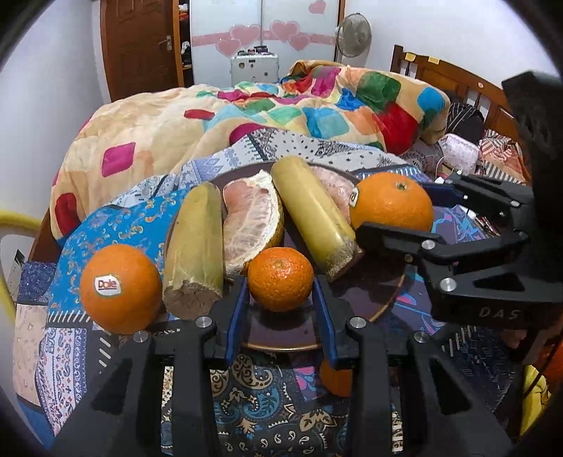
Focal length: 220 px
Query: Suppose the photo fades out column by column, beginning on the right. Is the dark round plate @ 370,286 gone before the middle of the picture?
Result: Yes.
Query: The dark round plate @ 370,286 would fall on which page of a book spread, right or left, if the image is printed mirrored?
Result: Left.
